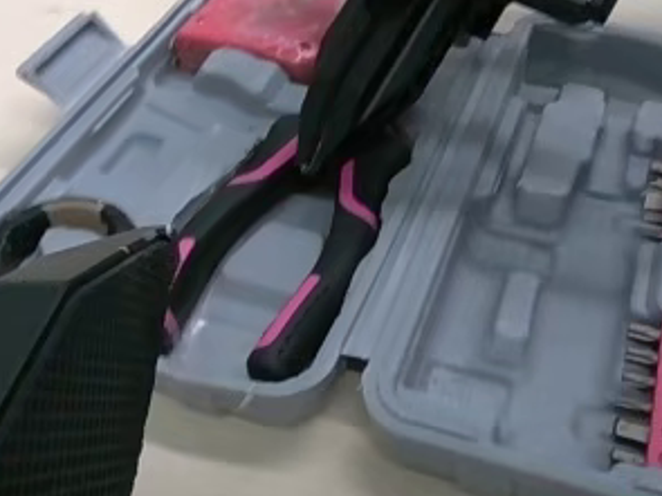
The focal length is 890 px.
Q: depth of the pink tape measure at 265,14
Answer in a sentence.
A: The pink tape measure at 265,14 sits about 0.337 metres away.
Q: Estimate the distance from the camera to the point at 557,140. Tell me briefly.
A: Estimated at 0.283 metres.
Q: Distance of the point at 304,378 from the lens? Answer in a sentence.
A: The camera is 0.227 metres from the point at 304,378.
